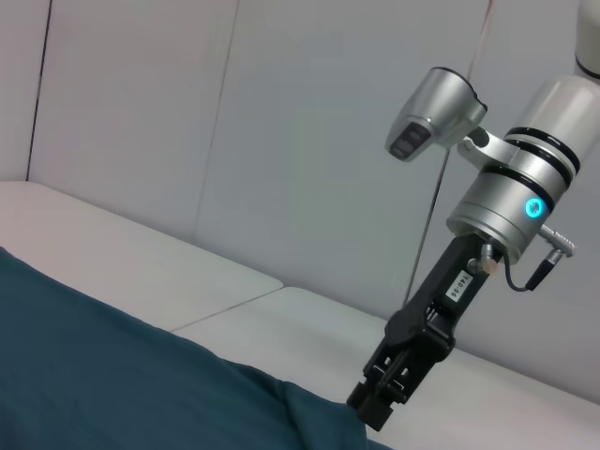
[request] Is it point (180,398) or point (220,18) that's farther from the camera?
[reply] Point (220,18) sits farther back.
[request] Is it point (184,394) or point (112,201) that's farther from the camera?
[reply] Point (112,201) sits farther back.
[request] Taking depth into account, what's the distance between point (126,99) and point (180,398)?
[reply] Approximately 667 millimeters.
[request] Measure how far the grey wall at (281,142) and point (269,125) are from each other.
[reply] Around 34 millimeters.
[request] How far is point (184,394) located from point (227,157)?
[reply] About 505 millimeters apart.
